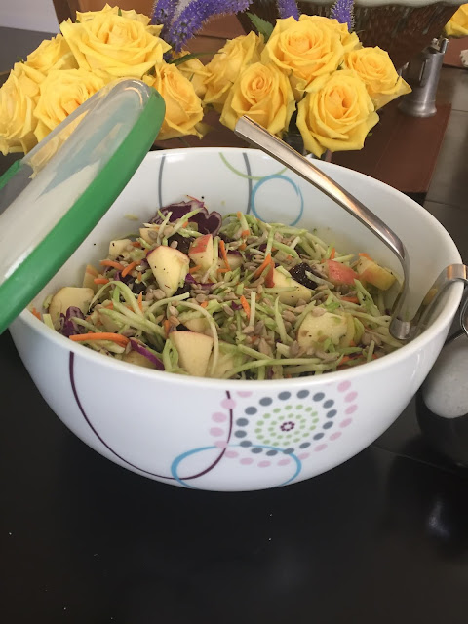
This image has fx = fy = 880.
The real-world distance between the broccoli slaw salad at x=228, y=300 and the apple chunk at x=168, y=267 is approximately 1.7 inches.
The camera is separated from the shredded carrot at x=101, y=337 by 19.6 inches.
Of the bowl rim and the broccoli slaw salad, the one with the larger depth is the broccoli slaw salad.
